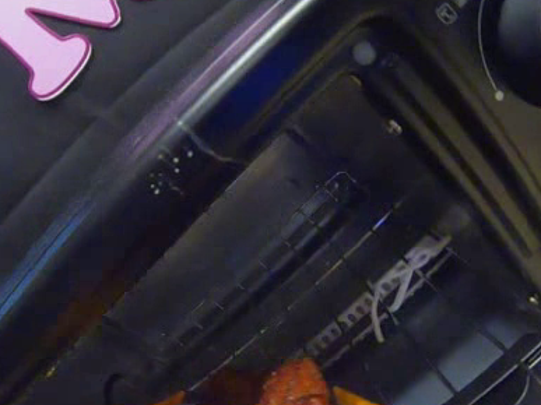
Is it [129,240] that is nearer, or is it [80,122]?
[129,240]

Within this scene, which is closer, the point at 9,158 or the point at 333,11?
the point at 333,11

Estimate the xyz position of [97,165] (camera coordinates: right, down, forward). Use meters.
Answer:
(-0.243, -0.061, 0.609)

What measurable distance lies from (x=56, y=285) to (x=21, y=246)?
0.622m

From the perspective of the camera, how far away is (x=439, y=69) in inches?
3.25

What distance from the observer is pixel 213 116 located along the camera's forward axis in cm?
7.2

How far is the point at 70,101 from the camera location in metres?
0.585

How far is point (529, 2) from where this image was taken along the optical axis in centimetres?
7.6

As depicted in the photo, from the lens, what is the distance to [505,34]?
8.1cm

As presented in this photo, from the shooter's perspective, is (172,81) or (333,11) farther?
(172,81)

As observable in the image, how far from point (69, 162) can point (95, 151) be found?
43 millimetres

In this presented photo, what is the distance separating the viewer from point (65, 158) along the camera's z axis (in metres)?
0.598

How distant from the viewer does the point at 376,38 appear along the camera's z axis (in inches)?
3.08

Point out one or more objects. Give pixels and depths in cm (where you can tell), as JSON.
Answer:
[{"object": "toaster oven", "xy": [236, 108], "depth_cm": 7.3}, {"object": "wire rack", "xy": [322, 277]}]

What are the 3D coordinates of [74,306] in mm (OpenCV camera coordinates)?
(-36, 22, 78)

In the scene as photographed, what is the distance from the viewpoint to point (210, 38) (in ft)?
1.997

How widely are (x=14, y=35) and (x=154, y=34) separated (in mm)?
208

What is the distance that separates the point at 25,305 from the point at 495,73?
0.110 m
